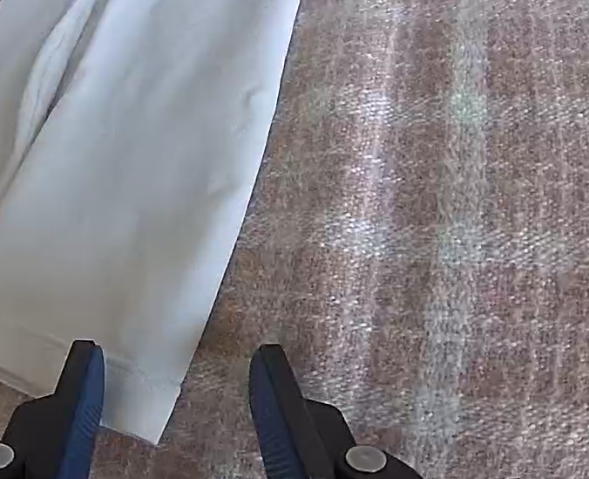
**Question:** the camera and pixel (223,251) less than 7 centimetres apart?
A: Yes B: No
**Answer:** B: No

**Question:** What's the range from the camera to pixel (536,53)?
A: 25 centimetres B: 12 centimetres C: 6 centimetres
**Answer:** B: 12 centimetres

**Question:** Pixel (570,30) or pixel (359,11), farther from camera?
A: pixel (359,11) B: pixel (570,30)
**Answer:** A: pixel (359,11)

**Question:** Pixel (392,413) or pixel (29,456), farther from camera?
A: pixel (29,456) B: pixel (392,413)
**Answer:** B: pixel (392,413)

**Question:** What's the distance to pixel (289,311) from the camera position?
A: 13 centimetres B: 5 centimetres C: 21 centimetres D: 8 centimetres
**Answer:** A: 13 centimetres

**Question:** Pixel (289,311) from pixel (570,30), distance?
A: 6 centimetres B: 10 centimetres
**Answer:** B: 10 centimetres

